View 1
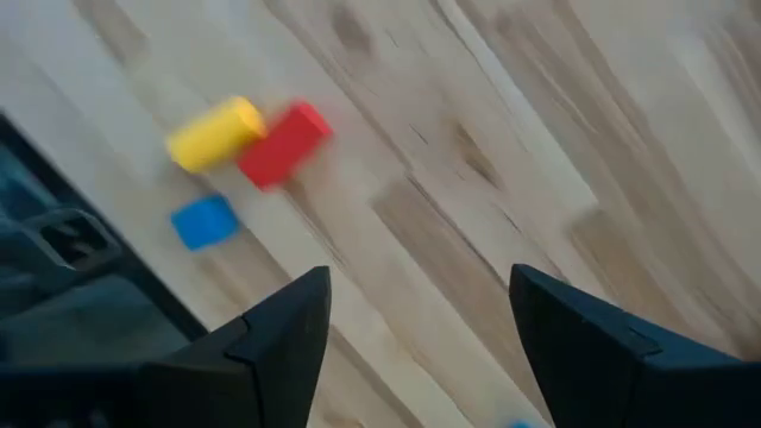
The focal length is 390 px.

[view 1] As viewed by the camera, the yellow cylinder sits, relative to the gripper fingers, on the left.
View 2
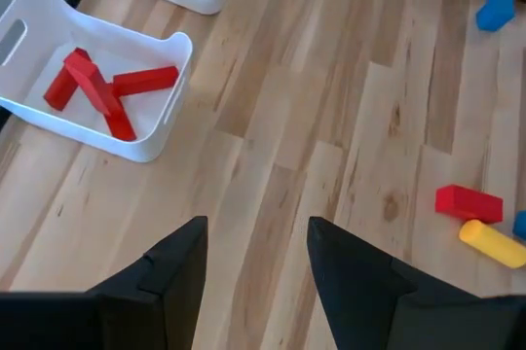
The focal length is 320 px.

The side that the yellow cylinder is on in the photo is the right.
